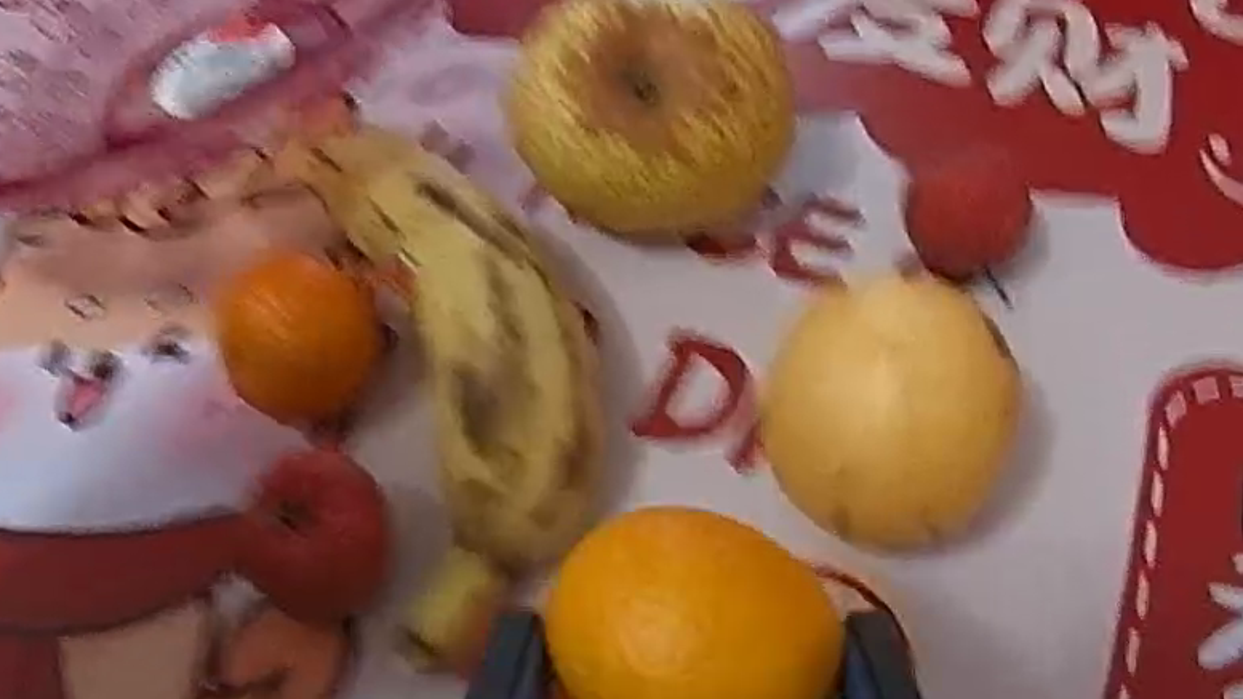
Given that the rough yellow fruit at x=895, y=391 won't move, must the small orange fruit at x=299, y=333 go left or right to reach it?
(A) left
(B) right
B
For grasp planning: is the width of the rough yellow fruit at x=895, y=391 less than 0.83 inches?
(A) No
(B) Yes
A
